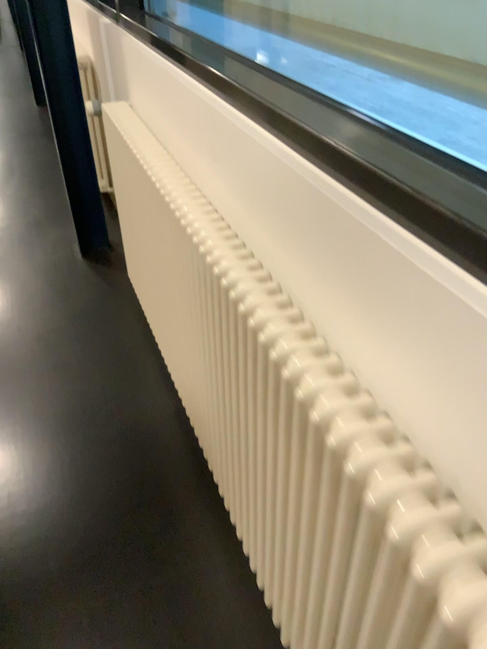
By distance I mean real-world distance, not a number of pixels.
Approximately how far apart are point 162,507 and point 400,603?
1095 millimetres

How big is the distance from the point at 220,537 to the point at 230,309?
822 mm

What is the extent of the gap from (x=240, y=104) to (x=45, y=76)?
164 cm

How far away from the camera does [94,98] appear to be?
2879 millimetres

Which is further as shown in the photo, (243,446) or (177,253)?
(177,253)

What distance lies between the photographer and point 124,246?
2.21m

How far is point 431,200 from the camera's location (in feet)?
2.03

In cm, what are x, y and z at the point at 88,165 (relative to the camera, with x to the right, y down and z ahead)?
(-75, -75, 266)

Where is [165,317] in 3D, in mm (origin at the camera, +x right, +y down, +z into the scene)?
(-234, -2, 1639)

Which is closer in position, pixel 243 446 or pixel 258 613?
pixel 243 446

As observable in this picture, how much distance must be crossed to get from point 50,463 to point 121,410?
0.97 ft

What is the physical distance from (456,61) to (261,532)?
172 inches

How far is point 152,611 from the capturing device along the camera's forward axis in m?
1.34

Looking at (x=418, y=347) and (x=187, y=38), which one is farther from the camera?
(x=187, y=38)

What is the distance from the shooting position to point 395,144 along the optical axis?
30.4 inches

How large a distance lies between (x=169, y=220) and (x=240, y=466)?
584mm

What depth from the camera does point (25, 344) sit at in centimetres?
223

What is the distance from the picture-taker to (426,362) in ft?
2.09

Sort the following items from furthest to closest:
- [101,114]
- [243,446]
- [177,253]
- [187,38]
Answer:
[101,114], [187,38], [177,253], [243,446]

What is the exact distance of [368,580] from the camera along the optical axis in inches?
26.1

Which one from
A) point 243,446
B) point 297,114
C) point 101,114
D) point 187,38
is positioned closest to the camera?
point 297,114

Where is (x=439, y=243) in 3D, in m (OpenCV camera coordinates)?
(0.22, -0.08, 0.61)

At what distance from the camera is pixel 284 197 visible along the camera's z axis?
36.4 inches
